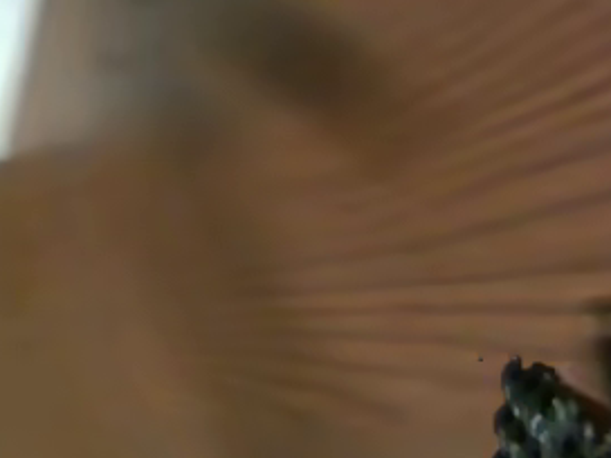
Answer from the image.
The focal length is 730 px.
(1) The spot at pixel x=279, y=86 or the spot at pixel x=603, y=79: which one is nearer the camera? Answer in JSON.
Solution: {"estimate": "spot at pixel x=603, y=79"}
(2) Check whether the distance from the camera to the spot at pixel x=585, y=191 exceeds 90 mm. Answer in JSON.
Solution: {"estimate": true}
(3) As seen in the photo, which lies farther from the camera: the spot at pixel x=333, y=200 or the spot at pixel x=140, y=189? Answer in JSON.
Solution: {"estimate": "spot at pixel x=140, y=189"}
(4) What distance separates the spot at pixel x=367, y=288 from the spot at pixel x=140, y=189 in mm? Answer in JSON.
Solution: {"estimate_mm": 235}
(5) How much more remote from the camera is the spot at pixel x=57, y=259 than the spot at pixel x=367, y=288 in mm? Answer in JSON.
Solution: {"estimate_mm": 488}
